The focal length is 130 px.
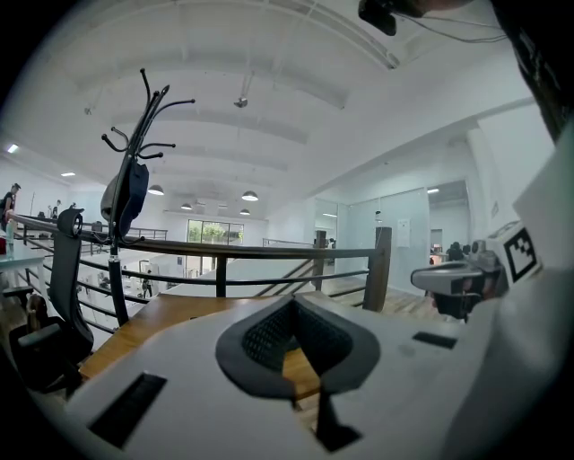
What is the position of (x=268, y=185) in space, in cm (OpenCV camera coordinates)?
(-90.0, -194.3, 576.0)

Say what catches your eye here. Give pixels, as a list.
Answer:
- tabletop (169, 314)

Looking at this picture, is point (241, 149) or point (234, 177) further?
point (234, 177)

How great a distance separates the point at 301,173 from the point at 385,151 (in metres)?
2.605

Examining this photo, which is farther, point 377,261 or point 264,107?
point 264,107

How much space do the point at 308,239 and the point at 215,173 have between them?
4.443 metres

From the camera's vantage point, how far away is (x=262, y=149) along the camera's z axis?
12.859 ft

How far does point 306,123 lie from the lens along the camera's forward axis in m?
2.932

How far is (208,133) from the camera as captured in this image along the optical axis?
3072 millimetres

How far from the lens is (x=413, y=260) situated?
2549mm

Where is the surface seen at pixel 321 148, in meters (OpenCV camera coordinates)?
(0.761, -1.910, 2.878)

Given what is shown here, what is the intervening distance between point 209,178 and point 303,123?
4042 millimetres

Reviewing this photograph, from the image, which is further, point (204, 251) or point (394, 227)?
point (394, 227)

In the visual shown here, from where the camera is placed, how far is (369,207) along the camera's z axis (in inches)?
149.47

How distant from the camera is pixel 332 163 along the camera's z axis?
2486mm

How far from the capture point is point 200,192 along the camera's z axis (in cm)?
558.8

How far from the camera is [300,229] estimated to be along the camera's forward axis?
380.9 cm

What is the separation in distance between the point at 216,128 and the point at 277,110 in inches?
69.58
